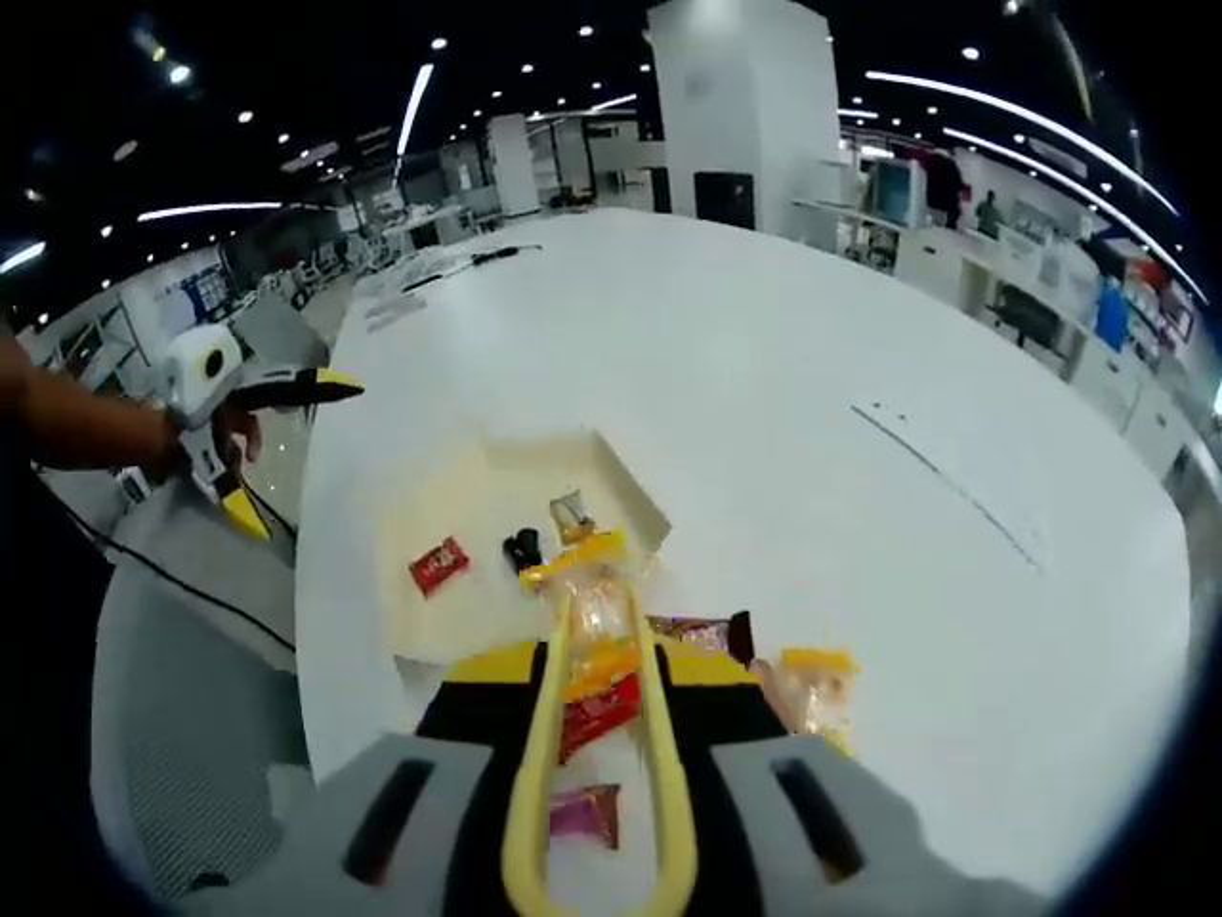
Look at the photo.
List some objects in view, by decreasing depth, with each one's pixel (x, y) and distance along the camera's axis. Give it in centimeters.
1. white pillar: [508, 146]; 452.4 cm
2. beige tray: [491, 490]; 33.2 cm
3. black plastic object: [522, 551]; 27.2 cm
4. red candy packet: [430, 572]; 26.3 cm
5. red candy packet: [585, 721]; 18.6 cm

